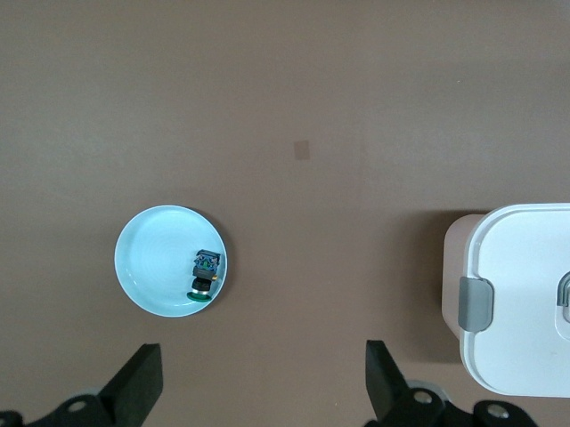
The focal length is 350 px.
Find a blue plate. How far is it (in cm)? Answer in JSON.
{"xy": [158, 244], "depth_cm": 57.0}
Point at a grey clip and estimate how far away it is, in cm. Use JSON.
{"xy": [476, 291], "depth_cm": 40.6}
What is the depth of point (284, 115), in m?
0.54
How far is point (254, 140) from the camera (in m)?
0.55
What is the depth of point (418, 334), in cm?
56.9
